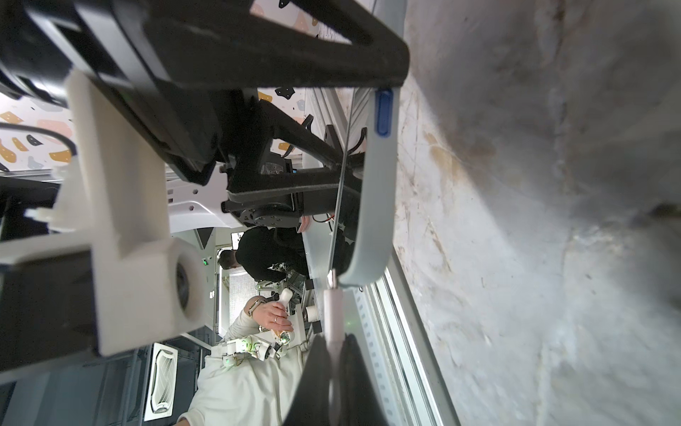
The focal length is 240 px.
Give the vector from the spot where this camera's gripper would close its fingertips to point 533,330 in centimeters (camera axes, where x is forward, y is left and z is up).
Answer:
(1.4, -9.1, 0.0)

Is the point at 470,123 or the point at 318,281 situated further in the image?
the point at 318,281

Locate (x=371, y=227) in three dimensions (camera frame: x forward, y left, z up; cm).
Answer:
(7.0, -1.0, -0.4)

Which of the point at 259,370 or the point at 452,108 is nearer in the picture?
the point at 452,108

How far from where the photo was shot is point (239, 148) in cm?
14.8

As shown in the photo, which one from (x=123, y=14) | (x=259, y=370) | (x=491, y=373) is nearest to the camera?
(x=123, y=14)

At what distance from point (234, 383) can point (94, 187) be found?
99.8 cm

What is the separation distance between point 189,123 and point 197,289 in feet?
0.202

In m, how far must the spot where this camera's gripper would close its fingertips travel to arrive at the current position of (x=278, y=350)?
0.839

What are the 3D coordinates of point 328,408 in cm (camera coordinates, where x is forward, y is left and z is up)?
(6.6, 0.2, -5.1)

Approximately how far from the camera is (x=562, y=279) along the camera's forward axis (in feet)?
0.317

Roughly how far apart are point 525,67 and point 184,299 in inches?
6.45

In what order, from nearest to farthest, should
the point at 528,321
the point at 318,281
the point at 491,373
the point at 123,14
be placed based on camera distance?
the point at 123,14 → the point at 528,321 → the point at 491,373 → the point at 318,281

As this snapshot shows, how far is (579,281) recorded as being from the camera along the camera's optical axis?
0.091 m

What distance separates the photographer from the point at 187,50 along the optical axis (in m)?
0.061

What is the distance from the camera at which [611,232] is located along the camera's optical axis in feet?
0.266

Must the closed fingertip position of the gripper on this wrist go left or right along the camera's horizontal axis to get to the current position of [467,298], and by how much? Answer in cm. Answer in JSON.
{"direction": "right", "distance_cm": 8.0}

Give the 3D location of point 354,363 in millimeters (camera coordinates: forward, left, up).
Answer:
(76, -6, -45)

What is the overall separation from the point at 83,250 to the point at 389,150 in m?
0.092

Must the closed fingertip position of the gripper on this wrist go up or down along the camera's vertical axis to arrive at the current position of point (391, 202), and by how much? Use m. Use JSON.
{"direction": "up", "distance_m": 0.053}

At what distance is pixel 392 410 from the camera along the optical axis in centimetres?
26.5

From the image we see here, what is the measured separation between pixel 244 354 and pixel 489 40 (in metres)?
1.021

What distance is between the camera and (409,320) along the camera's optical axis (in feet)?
0.722

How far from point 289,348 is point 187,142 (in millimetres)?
944

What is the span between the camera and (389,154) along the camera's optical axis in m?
0.076

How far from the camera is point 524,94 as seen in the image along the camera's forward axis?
0.103 m

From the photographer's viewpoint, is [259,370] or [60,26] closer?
[60,26]
